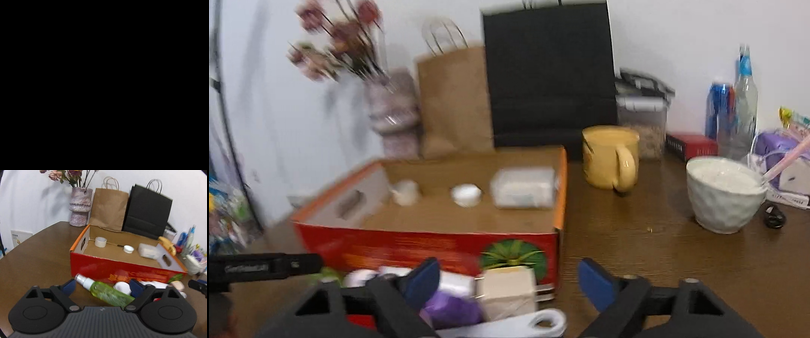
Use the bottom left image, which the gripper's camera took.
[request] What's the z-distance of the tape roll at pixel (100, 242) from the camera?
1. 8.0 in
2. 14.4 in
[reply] 2
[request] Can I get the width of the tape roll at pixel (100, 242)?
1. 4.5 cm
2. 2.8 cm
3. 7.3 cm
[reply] 1
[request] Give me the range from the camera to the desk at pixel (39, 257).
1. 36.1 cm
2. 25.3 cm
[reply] 2
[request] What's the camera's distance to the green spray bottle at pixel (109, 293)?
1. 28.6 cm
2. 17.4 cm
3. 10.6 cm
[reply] 2
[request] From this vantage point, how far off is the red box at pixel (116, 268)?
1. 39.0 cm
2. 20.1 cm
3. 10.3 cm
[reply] 2
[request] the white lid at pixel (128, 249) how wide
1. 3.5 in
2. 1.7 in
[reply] 2
